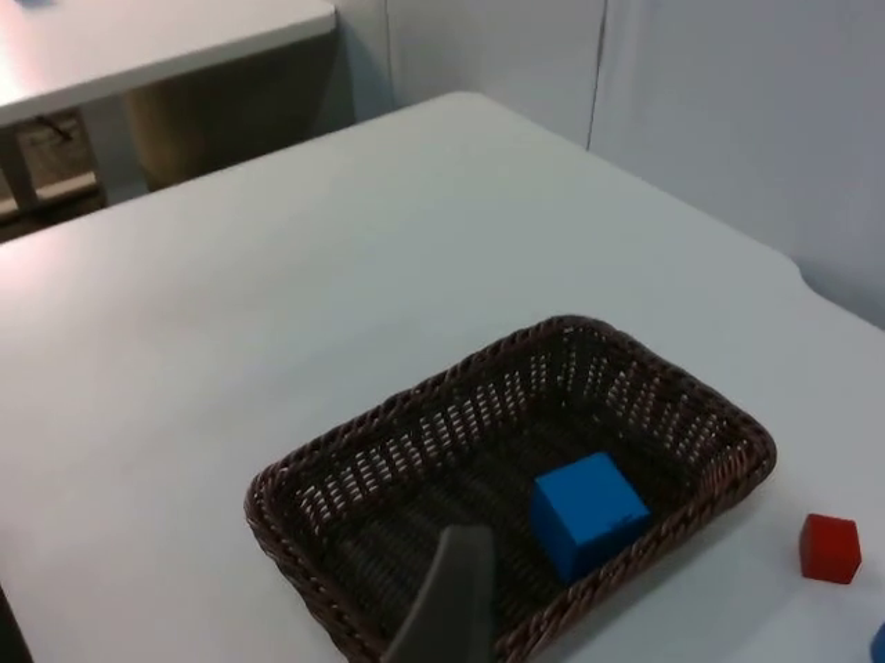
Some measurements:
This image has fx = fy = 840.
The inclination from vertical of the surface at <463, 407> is 20°.
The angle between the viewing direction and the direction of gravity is 50°.
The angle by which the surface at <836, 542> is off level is 7°.
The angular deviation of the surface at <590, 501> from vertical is 87°.
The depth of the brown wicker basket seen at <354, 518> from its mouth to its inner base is 6.3cm.
